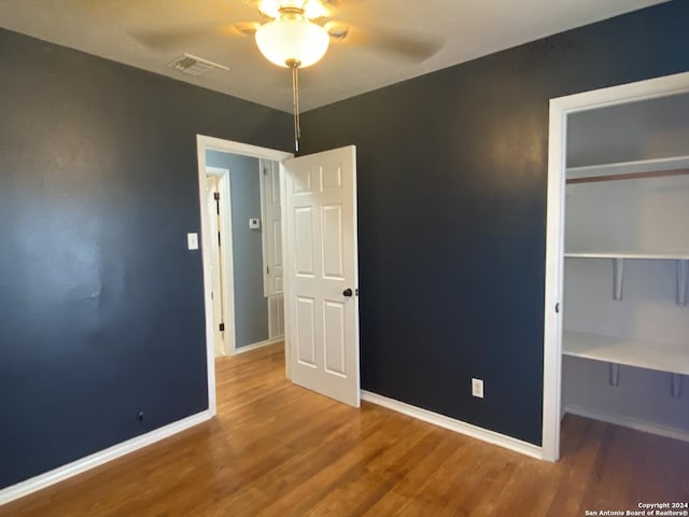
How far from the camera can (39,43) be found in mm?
2109

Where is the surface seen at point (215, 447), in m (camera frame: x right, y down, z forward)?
(-0.85, 1.24, 2.51)

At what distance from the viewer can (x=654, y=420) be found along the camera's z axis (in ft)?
8.28

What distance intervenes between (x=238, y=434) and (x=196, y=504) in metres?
0.68

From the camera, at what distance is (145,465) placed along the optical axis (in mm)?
2340

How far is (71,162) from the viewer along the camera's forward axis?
2.25 metres

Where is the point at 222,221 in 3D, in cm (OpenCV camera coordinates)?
(-141, -43, 441)

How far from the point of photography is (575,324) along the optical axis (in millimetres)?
2797

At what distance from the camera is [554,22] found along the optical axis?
79.4 inches

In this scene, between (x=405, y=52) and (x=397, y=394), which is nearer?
(x=405, y=52)

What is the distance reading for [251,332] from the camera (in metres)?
4.62

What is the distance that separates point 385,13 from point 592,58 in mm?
1146

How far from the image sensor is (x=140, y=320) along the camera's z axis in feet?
8.31

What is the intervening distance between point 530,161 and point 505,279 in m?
0.73

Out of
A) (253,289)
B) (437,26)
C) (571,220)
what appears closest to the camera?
(437,26)

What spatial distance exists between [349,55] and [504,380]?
2.26 metres

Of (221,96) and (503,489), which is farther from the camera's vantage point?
(221,96)

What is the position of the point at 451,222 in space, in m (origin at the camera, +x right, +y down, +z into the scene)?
(0.73, -0.25, 2.61)

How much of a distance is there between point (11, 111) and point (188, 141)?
97 centimetres

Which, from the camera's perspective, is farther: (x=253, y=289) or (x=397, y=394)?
(x=253, y=289)

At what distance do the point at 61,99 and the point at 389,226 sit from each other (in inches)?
87.1

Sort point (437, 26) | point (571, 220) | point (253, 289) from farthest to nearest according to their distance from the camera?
point (253, 289)
point (571, 220)
point (437, 26)

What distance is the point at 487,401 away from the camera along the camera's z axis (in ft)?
8.28
